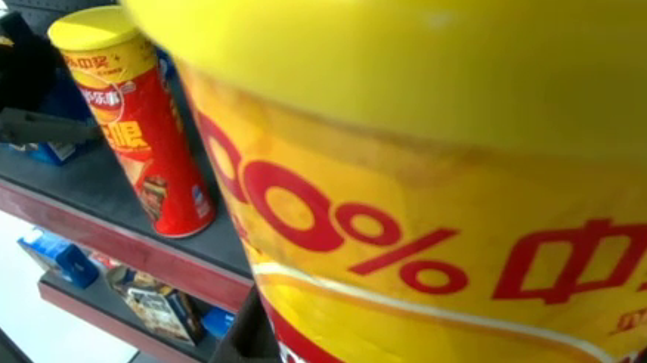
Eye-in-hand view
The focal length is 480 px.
1. Which is nearer to the camera, would you say: the can at (105, 49) or the blue box at (56, 254)?
can
2. I need the width of the can at (105, 49). In cm, please. Number only.
6.2
3. I'm curious how long the can at (105, 49) is. In cm, please. Number only.
21.6
